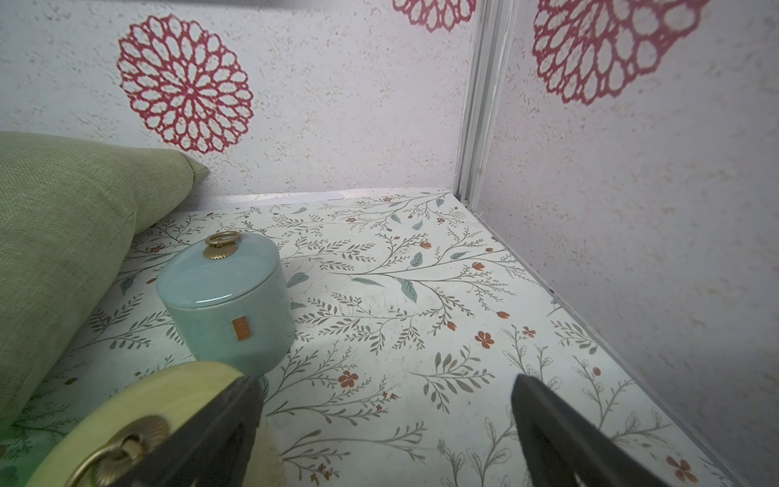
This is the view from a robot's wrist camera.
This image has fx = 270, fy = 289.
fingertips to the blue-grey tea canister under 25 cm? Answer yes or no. yes
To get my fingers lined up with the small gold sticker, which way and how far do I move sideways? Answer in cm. 10.3 cm left
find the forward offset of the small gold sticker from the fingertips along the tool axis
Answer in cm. about 8.1 cm
